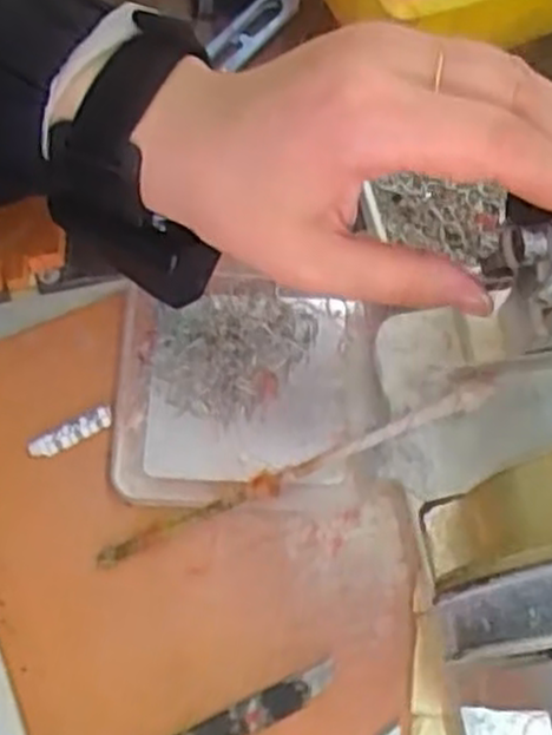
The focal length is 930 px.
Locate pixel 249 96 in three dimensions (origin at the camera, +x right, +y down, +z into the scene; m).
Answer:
(-0.008, -0.085, 0.285)

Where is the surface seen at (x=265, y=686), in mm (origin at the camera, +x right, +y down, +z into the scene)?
(-4, 118, 361)

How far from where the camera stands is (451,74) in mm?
265

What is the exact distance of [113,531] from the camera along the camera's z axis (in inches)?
14.91

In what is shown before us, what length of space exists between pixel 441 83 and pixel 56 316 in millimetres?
220

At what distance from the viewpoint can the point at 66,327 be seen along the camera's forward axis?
41.0 centimetres

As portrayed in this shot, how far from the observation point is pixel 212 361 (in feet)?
1.32

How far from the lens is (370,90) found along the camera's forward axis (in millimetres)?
259

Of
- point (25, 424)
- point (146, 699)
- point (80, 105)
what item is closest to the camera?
point (80, 105)

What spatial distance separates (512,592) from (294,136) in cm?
13.9

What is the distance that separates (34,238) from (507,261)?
21.1 centimetres

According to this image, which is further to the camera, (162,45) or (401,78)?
(162,45)

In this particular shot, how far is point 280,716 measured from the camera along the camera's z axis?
0.36 metres

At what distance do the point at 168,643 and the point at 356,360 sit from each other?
0.14 m

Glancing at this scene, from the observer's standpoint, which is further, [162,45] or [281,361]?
[281,361]

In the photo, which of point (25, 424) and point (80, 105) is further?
point (25, 424)

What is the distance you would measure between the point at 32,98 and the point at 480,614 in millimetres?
212

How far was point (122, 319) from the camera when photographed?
1.342ft

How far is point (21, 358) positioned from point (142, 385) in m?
0.06

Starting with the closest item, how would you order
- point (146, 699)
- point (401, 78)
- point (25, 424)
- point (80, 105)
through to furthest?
point (401, 78) → point (80, 105) → point (146, 699) → point (25, 424)

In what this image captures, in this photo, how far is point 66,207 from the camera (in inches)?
14.08

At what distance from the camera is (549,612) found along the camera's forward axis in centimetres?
20.4

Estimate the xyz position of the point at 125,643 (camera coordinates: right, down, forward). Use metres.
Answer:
(-0.058, 0.105, 0.364)
